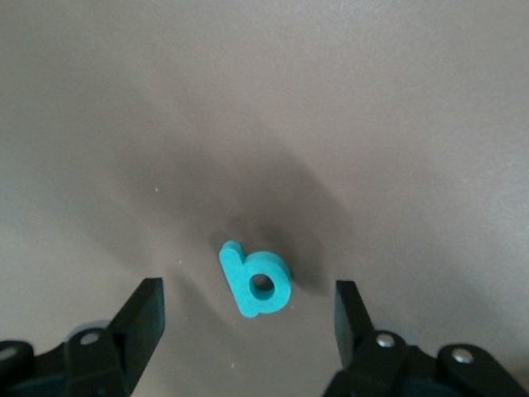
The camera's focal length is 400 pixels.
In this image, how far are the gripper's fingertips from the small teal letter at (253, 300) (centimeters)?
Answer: About 0.1 cm.
